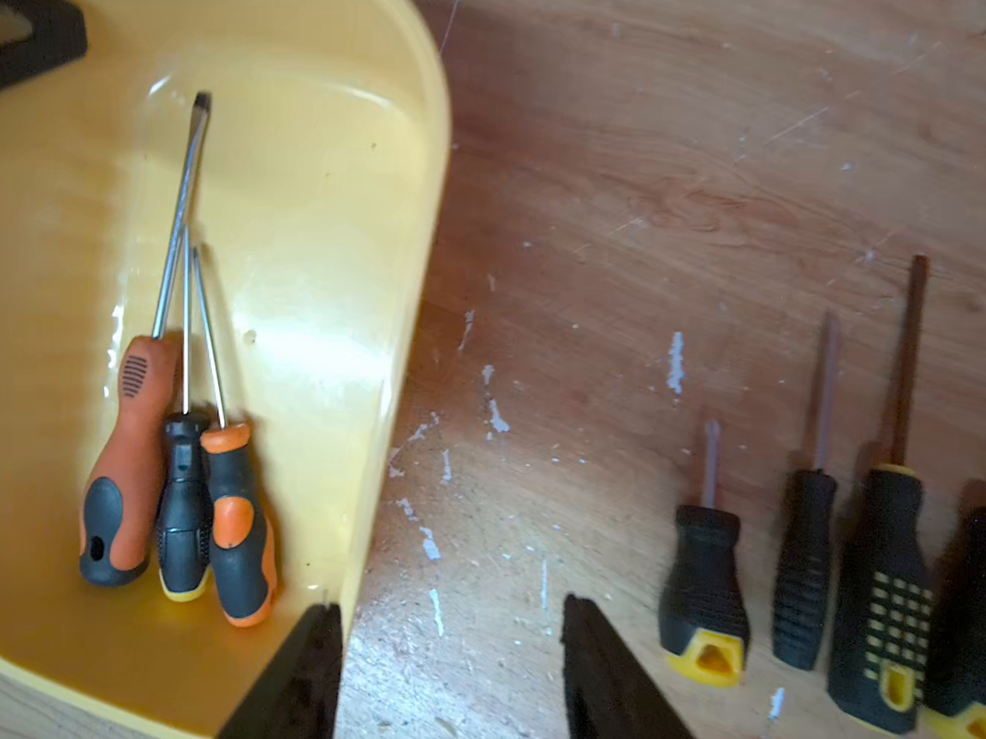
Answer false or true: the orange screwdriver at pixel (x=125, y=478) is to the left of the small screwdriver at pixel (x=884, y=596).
True.
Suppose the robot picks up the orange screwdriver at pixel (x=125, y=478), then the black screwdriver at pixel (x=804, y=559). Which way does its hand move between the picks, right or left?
Right.
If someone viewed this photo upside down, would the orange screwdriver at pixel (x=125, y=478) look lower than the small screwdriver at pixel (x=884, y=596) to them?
Yes.
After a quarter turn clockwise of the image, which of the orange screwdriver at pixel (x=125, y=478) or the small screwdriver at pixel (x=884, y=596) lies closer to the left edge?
The small screwdriver.
